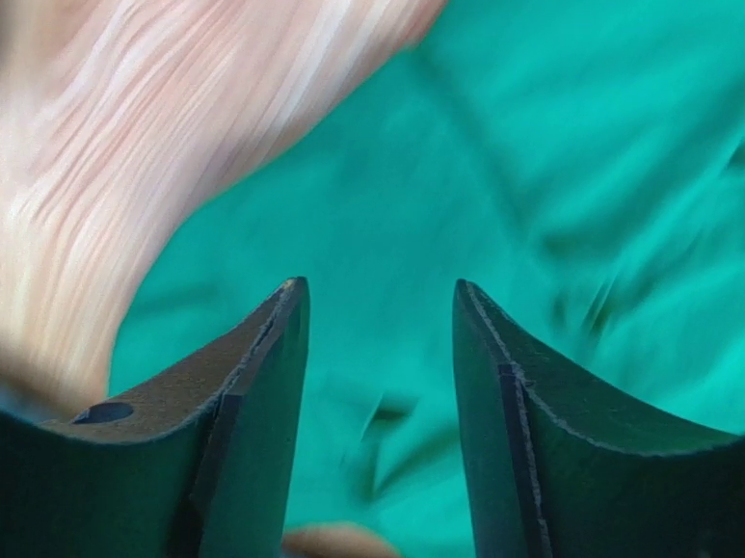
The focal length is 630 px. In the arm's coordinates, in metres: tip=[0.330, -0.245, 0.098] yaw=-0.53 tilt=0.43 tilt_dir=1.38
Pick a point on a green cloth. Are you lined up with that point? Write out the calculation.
Green cloth: at (668, 145)
Going straight down, the gripper lands at: (410, 194)
Offset right in the image ≈ 0.079 m
Offset up in the image ≈ 0.017 m
Image right, in the arm's axes = (cos(yaw), sin(yaw)) = (cos(-0.53), sin(-0.53)) = (0.863, -0.506)
Image up, in the arm's axes = (-sin(yaw), cos(yaw)) = (0.506, 0.863)
Move = offset right × image right + offset up × image up = 0.079 × (0.863, -0.506) + 0.017 × (0.506, 0.863) = (0.077, -0.025) m
Goal = tip + move = (0.330, -0.245) + (0.077, -0.025) = (0.407, -0.270) m
Distance to move = √(0.077² + (-0.025)²) = 0.081 m
Lined up (within 0.02 m)? 0.081 ≥ 0.02, so no
